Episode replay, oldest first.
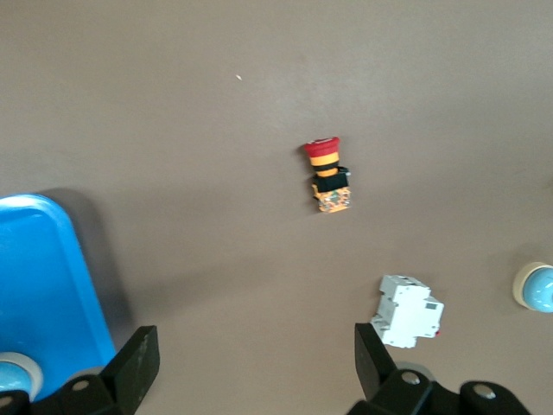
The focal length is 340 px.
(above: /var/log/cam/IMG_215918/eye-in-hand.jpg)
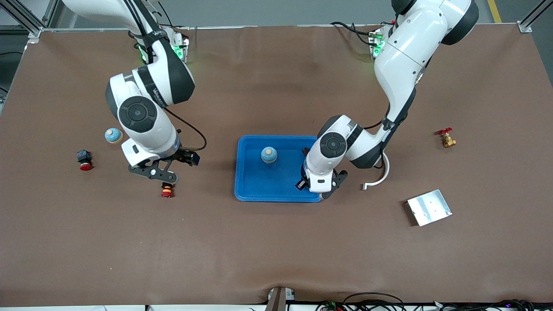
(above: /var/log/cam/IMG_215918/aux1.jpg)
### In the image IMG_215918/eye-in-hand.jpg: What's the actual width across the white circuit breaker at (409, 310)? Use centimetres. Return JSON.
{"answer_cm": 7.2}

